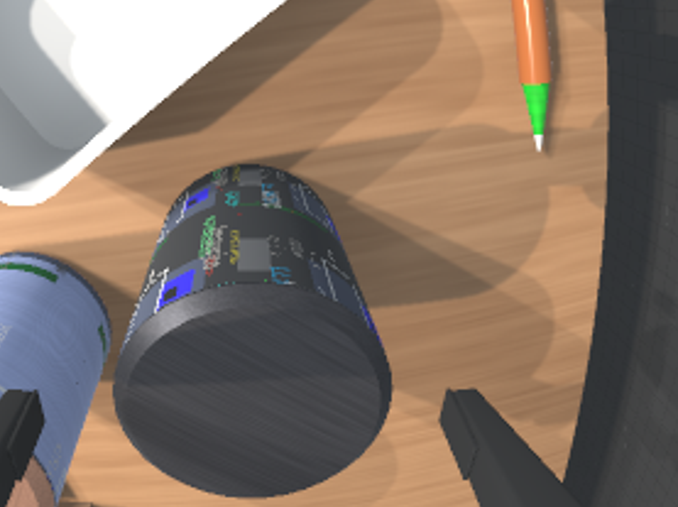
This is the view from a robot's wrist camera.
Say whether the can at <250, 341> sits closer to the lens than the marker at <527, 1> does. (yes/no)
yes
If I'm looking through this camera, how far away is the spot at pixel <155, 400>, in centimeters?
13.5
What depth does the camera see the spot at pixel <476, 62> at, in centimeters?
22.3
